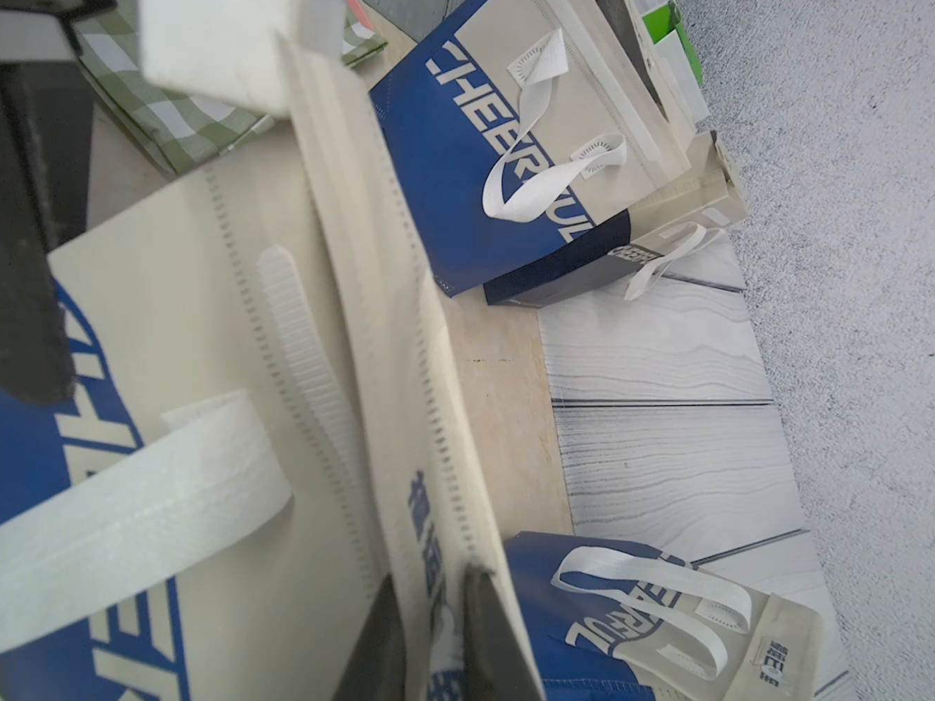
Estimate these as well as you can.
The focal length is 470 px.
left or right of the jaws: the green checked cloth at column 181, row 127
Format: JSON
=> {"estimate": "left"}
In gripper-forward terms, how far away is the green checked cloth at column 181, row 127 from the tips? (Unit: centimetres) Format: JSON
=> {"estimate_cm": 27.8}
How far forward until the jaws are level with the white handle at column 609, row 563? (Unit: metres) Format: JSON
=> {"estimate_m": 0.185}
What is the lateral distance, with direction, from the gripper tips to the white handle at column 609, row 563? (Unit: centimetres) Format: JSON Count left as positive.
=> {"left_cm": -13.0}
